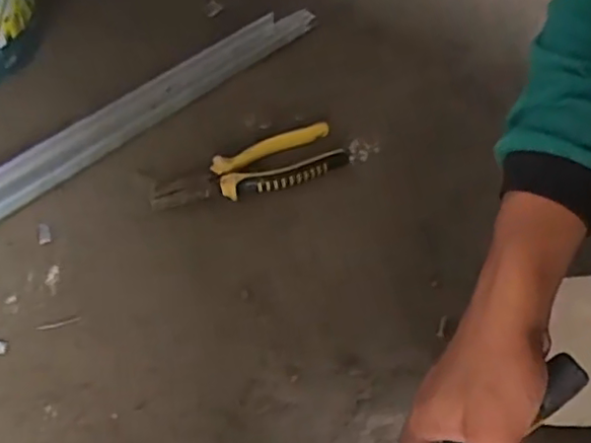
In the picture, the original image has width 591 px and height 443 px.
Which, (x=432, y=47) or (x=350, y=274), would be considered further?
(x=432, y=47)

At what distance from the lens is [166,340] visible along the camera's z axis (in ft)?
1.759

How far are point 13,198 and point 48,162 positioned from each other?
4.9cm

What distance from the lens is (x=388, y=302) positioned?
0.566 metres

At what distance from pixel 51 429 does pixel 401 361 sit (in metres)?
0.282

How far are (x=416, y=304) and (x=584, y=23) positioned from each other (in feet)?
0.972

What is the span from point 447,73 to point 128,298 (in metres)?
0.455

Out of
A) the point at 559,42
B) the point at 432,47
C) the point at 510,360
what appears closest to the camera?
the point at 510,360

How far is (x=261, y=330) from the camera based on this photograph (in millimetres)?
546

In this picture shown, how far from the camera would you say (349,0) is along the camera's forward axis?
858mm

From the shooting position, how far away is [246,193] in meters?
0.629

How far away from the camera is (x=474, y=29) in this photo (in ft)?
2.652

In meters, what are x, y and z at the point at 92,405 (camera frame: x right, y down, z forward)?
(-0.160, 0.146, 0.499)

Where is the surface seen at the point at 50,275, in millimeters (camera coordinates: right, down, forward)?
(-223, 49, 575)

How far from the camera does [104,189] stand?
631 millimetres

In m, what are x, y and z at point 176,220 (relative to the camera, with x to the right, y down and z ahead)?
(-0.115, -0.001, 0.614)

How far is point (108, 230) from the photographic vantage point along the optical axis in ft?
1.971

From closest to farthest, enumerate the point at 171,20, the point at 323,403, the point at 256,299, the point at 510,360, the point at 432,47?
the point at 510,360, the point at 323,403, the point at 256,299, the point at 432,47, the point at 171,20

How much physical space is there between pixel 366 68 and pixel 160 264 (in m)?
0.361

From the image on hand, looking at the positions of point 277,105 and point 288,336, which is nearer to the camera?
point 288,336

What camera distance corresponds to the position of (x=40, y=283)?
0.571m

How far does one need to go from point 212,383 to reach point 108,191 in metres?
0.233

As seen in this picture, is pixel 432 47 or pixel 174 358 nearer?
pixel 174 358
